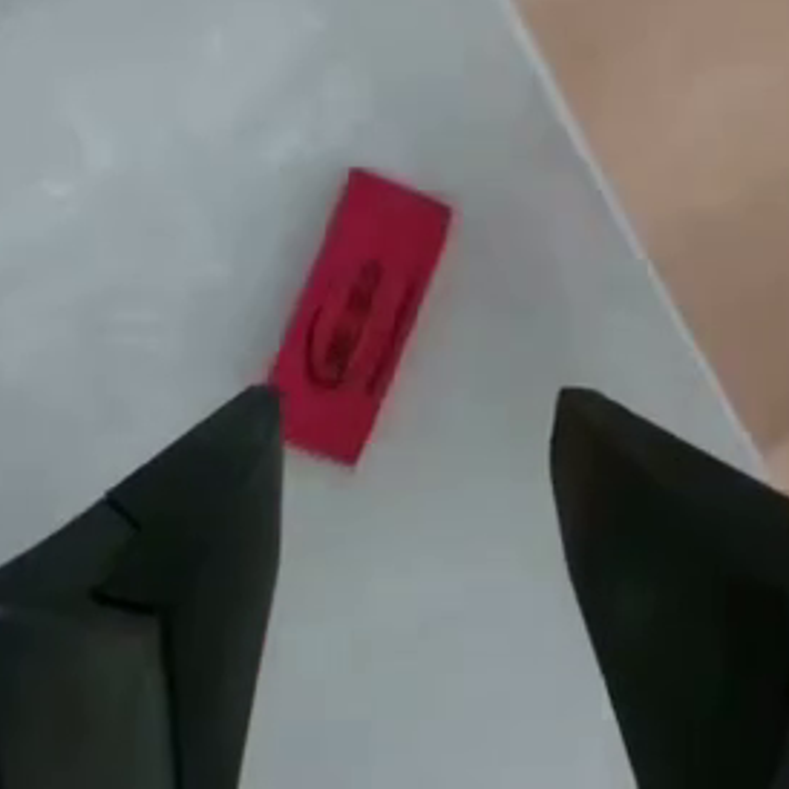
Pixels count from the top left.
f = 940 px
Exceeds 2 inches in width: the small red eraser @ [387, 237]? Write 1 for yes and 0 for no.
0
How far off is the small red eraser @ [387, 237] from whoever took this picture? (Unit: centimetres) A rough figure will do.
16 centimetres
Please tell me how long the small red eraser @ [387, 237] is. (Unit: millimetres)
49 millimetres
